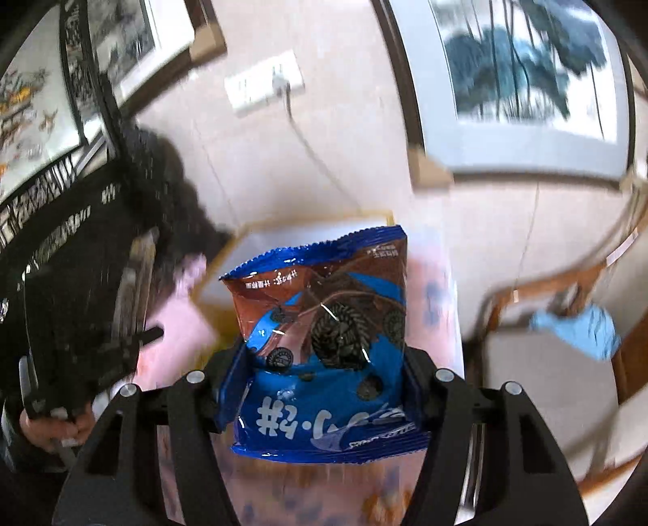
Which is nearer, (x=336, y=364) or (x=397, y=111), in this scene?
(x=336, y=364)

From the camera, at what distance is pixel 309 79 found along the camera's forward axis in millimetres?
378

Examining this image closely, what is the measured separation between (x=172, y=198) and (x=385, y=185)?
0.521 metres

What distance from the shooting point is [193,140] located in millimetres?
512

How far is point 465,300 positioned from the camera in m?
0.654

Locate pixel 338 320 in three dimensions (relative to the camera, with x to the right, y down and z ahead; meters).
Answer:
(0.007, 0.022, 0.096)

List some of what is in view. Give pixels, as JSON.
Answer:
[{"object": "light blue cloth", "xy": [579, 327]}]

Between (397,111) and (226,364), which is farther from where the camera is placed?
(397,111)

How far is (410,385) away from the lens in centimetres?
7.8

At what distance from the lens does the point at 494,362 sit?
0.482m

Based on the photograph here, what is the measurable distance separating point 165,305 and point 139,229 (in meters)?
0.234

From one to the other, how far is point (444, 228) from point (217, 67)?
0.632m

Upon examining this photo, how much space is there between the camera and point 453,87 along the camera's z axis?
30.0cm

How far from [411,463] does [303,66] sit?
25.54 inches

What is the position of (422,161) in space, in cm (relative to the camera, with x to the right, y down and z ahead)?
(18.1, -18.6, 39.5)

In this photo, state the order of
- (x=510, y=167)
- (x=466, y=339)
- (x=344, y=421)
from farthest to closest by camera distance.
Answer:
(x=466, y=339), (x=510, y=167), (x=344, y=421)

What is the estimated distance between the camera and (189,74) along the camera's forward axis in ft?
1.277

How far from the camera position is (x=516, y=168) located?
13.87 inches
